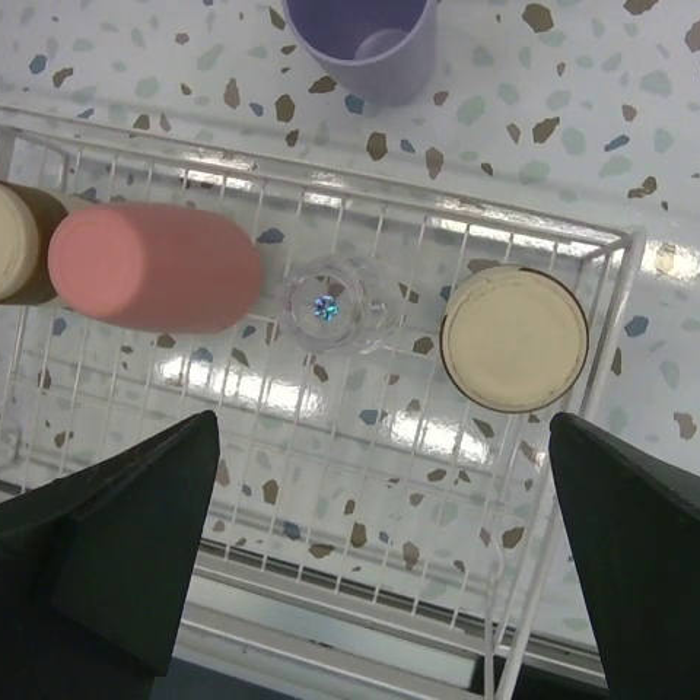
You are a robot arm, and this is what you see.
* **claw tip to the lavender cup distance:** 12.7 inches
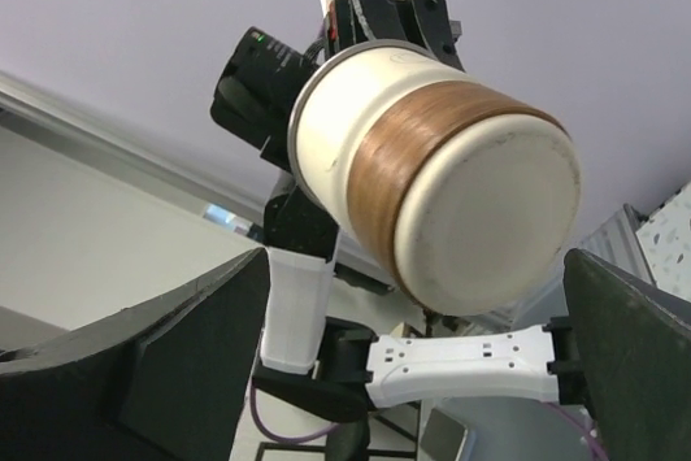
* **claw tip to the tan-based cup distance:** 1.2 inches
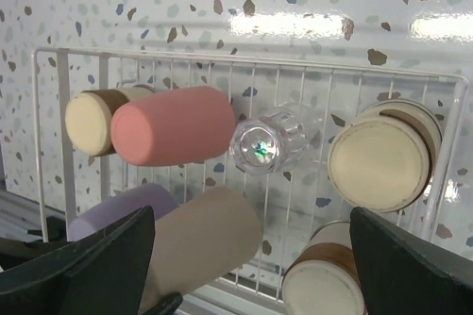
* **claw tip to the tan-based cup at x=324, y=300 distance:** 6.3 inches
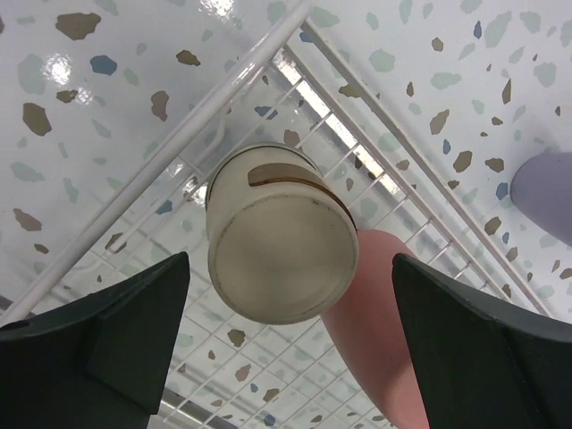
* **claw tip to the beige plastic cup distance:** 0.3 inches
